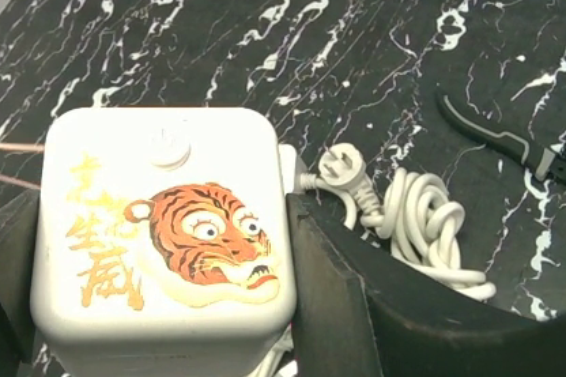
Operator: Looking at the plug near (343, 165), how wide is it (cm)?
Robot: 3.3
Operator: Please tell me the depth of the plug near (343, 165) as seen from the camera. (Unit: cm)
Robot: 43.1
